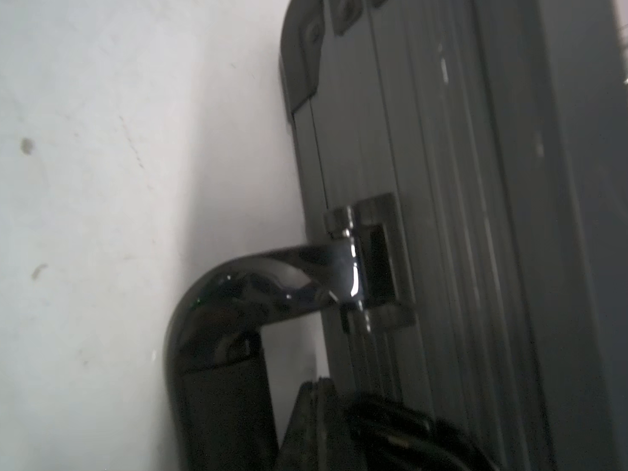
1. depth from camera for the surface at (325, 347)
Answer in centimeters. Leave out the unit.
11.9
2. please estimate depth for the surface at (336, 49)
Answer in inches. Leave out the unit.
3.5
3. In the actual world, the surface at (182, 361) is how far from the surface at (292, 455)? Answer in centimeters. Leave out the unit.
3.6
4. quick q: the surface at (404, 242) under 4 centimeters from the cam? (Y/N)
N.
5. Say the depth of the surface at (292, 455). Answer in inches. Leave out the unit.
2.6
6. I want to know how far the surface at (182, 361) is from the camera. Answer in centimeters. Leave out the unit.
7.7
